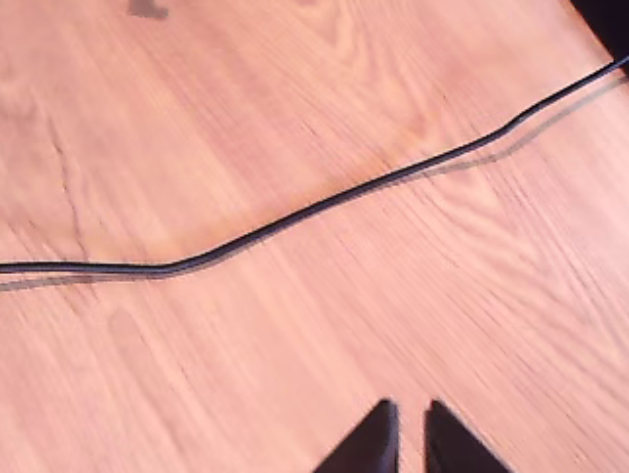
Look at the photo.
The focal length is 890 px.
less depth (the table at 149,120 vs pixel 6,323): pixel 6,323
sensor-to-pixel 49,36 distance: 46.0 cm
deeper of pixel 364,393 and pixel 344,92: pixel 344,92
